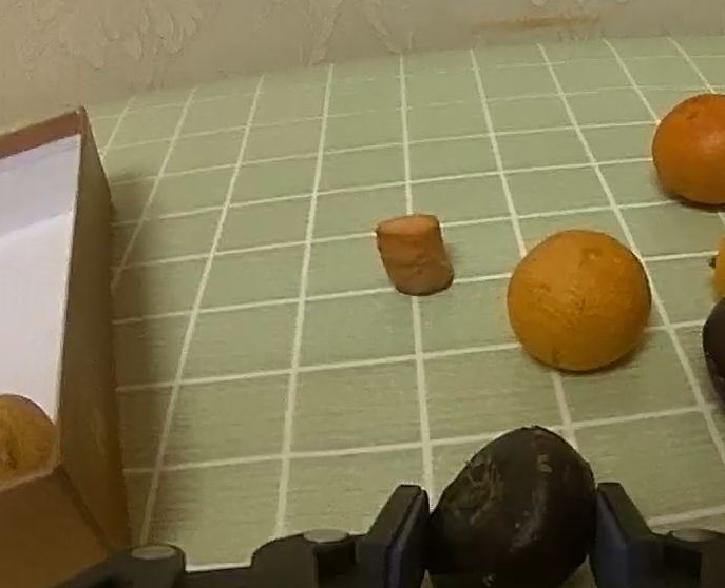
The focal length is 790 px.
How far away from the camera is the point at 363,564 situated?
4.26 inches

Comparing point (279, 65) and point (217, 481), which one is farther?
point (279, 65)

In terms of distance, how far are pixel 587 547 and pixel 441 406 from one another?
86 mm

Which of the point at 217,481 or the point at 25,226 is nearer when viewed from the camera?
the point at 217,481

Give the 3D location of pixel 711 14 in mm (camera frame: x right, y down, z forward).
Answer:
(207, -175, 426)

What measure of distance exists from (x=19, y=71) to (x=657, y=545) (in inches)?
18.62

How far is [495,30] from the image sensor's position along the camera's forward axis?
0.441 m

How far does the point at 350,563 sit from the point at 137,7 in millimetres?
409

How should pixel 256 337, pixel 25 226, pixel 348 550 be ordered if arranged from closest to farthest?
pixel 348 550
pixel 256 337
pixel 25 226

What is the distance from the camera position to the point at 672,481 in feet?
0.587

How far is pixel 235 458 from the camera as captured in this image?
209mm

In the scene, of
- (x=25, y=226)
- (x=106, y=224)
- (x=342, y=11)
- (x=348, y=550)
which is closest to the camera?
(x=348, y=550)

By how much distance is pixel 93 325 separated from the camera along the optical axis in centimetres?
23.1

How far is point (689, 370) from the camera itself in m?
0.208

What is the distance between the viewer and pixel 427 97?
14.69 inches

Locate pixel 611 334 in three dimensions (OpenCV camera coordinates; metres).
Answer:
(0.065, 0.011, 0.200)

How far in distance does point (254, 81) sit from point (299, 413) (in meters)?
0.247

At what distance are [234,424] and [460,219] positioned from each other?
117mm

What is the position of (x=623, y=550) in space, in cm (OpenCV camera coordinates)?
(3.6, 3.7, 10.3)

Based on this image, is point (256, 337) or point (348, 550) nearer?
point (348, 550)

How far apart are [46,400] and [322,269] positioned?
105 mm

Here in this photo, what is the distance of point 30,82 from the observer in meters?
0.457

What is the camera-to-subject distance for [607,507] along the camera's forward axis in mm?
123
